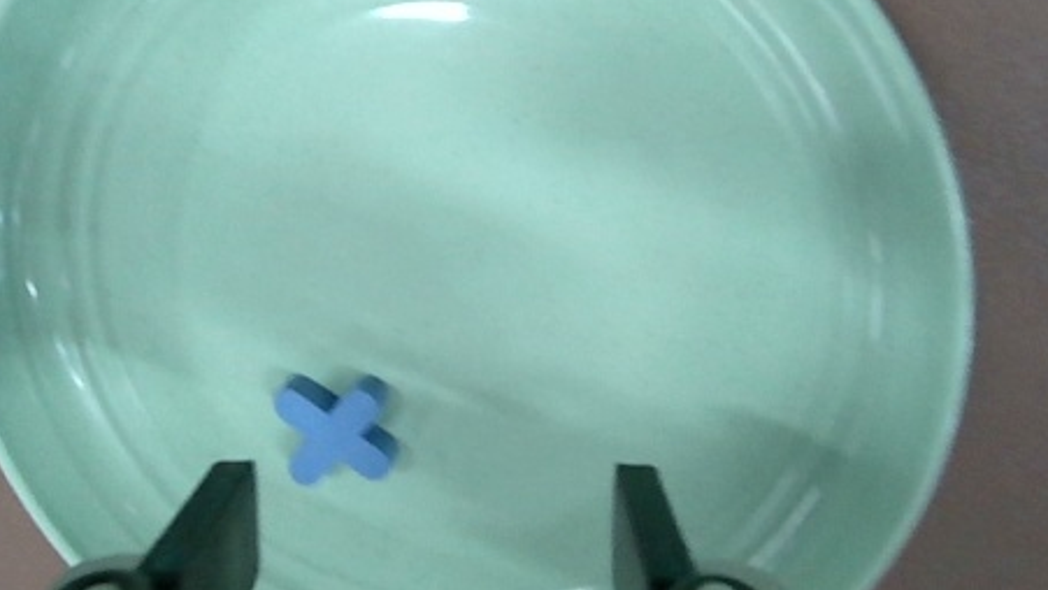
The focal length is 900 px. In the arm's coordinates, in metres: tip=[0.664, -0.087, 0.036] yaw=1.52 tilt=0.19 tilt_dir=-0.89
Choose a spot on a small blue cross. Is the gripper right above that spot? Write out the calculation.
Small blue cross: at (340, 428)
Where the gripper would land: (465, 442)
Error right in the picture ≈ -0.026 m
Error up in the picture ≈ 0.006 m
Picture right, in the arm's axes = (cos(yaw), sin(yaw)) = (cos(1.52), sin(1.52)) = (0.051, 0.999)
Picture up, in the arm's axes = (-sin(yaw), cos(yaw)) = (-0.999, 0.051)
Move = error right × picture right + error up × picture up = -0.026 × (0.051, 0.999) + 0.006 × (-0.999, 0.051) = (-0.007, -0.026) m
Goal = tip + move = (0.664, -0.087) + (-0.007, -0.026) = (0.657, -0.113) m
Distance to move = √((-0.007)² + (-0.026)²) = 0.027 m
Lined up (within 0.02 m)? 0.027 ≥ 0.02, so no
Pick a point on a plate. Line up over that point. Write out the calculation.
Plate: at (758, 140)
Where the gripper would land: (465, 442)
Error right in the picture ≈ 0.059 m
Error up in the picture ≈ 0.069 m
Picture right, in the arm's axes = (cos(yaw), sin(yaw)) = (cos(1.52), sin(1.52)) = (0.051, 0.999)
Picture up, in the arm's axes = (-sin(yaw), cos(yaw)) = (-0.999, 0.051)
Move = error right × picture right + error up × picture up = 0.059 × (0.051, 0.999) + 0.069 × (-0.999, 0.051) = (-0.066, 0.062) m
Goal = tip + move = (0.664, -0.087) + (-0.066, 0.062) = (0.598, -0.025) m
Distance to move = √((-0.066)² + 0.062²) = 0.091 m
Lined up before the move (within 0.02 m)? 0.091 ≥ 0.02, so no
